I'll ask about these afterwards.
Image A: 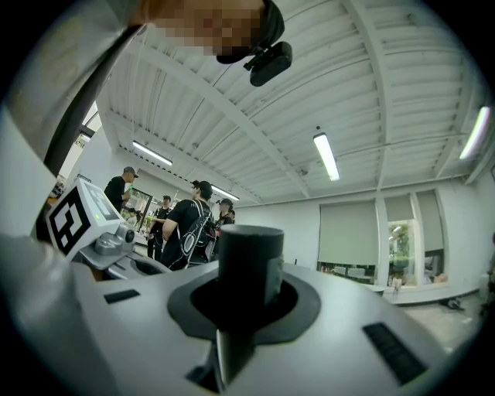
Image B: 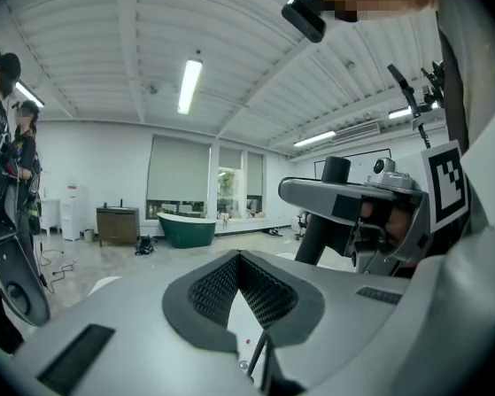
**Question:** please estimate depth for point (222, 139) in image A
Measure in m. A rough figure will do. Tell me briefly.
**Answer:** The depth of point (222, 139) in image A is 2.1 metres.

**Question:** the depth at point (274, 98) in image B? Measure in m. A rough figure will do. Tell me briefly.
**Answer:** The depth of point (274, 98) in image B is 2.0 metres.

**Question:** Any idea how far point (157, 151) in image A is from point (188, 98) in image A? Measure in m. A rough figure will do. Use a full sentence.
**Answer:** The 3D distance between point (157, 151) in image A and point (188, 98) in image A comes to 2.2 metres.

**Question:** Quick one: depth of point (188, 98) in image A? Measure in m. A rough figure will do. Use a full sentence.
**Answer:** Point (188, 98) in image A appears at a camera distance of 1.4 metres.

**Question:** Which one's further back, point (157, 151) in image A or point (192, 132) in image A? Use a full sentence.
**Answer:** As for point (157, 151) in image A and point (192, 132) in image A, the farther away is point (157, 151) in image A.

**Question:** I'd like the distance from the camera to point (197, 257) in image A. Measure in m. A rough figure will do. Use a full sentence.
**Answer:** From where the picture was taken, point (197, 257) in image A is about 1.0 metres away.

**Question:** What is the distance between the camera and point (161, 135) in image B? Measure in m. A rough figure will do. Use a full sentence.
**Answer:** The distance from the camera to point (161, 135) in image B is 2.7 metres.

